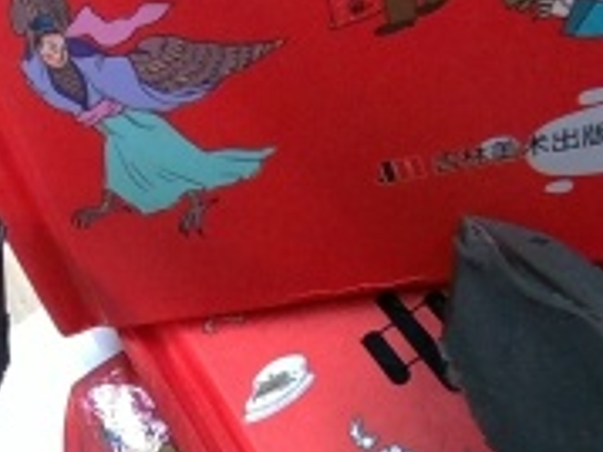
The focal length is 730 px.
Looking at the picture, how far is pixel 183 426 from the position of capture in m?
0.11

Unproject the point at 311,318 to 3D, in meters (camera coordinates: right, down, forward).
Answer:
(0.001, 0.012, 0.099)

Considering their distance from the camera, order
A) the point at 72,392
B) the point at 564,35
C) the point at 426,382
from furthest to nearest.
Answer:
the point at 72,392
the point at 426,382
the point at 564,35

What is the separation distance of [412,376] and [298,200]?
31 mm

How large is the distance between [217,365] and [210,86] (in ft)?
0.12

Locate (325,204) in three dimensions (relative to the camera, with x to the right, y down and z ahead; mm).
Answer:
(2, -3, 90)

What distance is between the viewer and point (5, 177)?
85 millimetres

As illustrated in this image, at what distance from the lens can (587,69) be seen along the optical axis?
0.08 metres

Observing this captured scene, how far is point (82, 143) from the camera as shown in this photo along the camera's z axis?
0.09m

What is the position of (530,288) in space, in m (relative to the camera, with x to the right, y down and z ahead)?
(0.022, 0.006, 0.078)

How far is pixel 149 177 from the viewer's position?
8.7cm

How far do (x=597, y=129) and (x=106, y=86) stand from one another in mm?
54

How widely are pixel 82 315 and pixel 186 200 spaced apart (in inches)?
0.92

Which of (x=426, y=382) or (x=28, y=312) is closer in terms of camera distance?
(x=426, y=382)

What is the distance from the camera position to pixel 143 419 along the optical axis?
121mm

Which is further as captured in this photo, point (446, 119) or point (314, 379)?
point (314, 379)

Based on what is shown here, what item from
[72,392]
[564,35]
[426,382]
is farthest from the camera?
[72,392]

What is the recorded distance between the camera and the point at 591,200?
90 millimetres

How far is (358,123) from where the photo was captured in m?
0.09

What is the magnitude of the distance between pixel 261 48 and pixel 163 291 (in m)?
0.03

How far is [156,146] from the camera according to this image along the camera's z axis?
0.09 meters

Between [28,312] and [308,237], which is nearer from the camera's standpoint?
[308,237]
